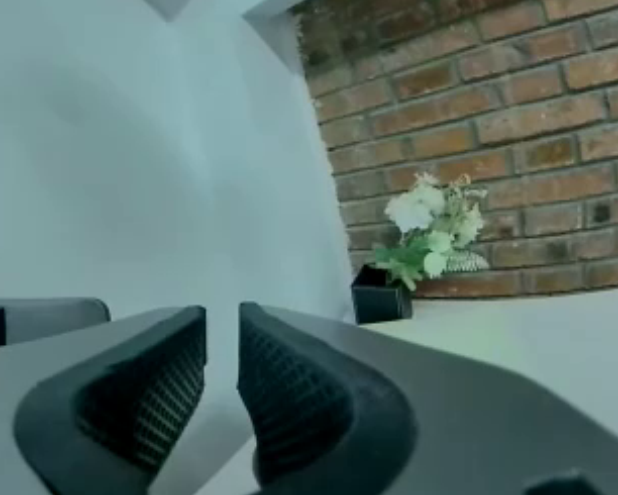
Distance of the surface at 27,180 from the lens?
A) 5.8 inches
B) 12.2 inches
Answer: B
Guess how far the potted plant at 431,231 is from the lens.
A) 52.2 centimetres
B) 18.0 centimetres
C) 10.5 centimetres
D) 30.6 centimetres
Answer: A
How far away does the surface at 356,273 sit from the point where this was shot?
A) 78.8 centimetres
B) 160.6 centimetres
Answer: A
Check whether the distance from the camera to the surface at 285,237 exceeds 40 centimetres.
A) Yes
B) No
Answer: A
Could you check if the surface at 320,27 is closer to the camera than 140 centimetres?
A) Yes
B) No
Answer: A
